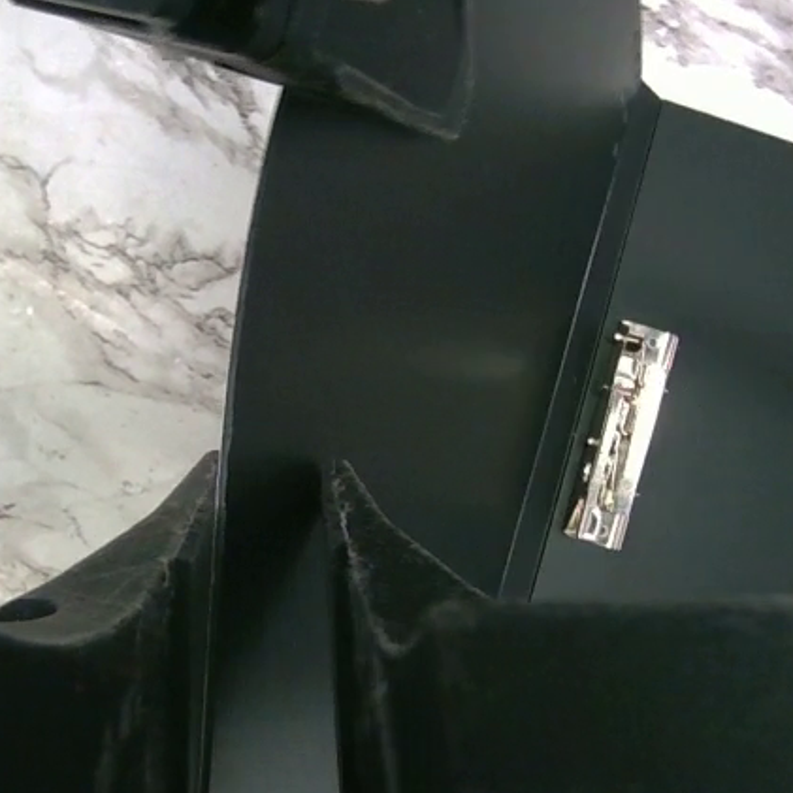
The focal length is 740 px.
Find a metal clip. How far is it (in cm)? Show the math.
Location: (599, 517)
Opposite edges: (594, 543), (649, 328)
Span in the image = √((649 − 594)² + (543 − 328)²) = 222 px
Actual span ≈ 10.3 cm
Distance from the camera = focal length × actual span / span in the image = 740 × 10.3 / 222 = 34.3 cm
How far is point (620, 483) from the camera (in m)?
0.34
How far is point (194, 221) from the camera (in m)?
0.34
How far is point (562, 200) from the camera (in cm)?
26.7
